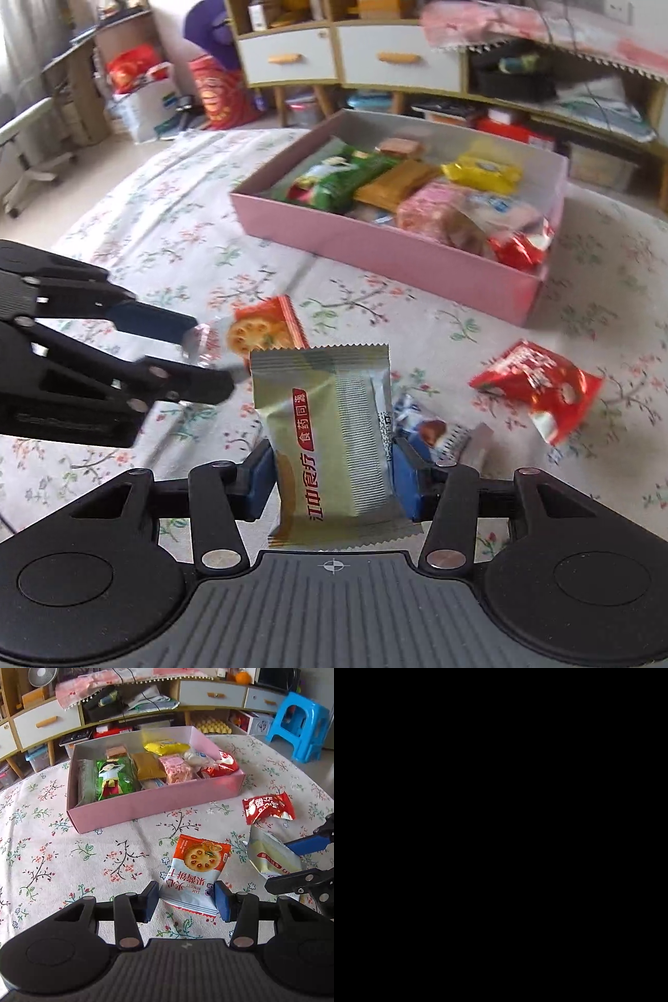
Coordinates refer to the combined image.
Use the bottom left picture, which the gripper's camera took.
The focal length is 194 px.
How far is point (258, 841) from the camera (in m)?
0.17
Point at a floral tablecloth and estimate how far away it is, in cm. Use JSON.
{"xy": [58, 859], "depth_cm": 20.4}
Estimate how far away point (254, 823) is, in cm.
26.7
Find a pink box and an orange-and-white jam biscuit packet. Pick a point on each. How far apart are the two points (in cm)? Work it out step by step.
Pink box: at (156, 802), depth: about 24.4 cm
Orange-and-white jam biscuit packet: at (195, 872), depth: about 15.6 cm
Offset in the image plane: about 8.8 cm
Depth offset = 24.4 - 15.6 = 8.8 cm
Straight-line distance = sqrt(offset in the image plane^2 + depth offset^2) = sqrt(8.8^2 + 8.8^2) = 12.4 cm
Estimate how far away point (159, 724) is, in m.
0.97
